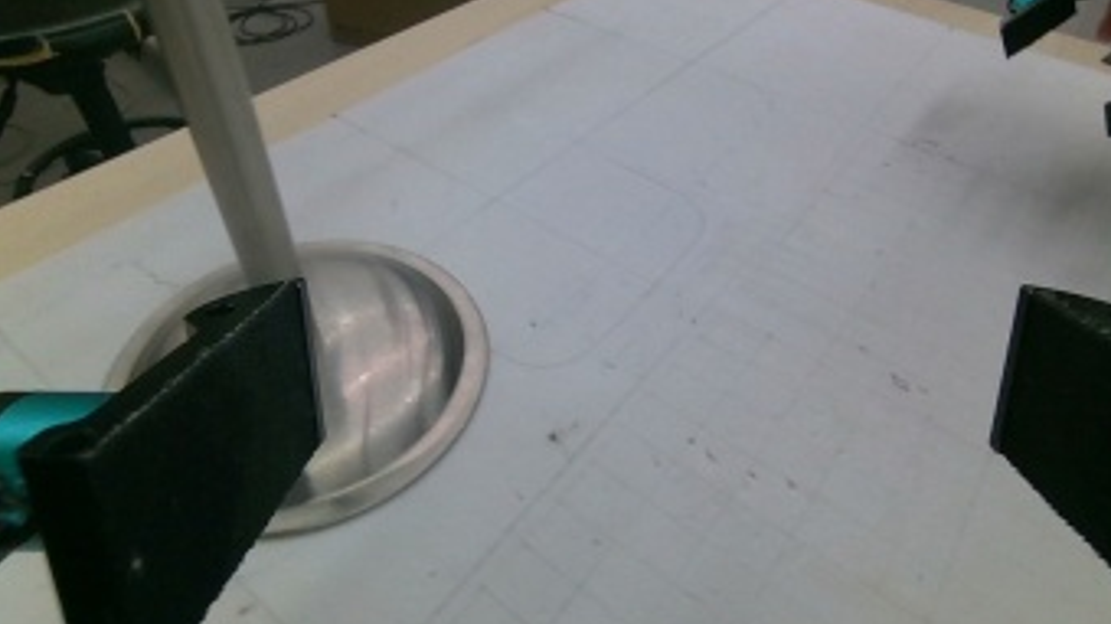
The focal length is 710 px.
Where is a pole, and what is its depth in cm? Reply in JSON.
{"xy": [204, 76], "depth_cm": 19.4}
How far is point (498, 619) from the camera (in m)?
0.22
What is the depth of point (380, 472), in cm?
24.9
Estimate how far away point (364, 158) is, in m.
0.39
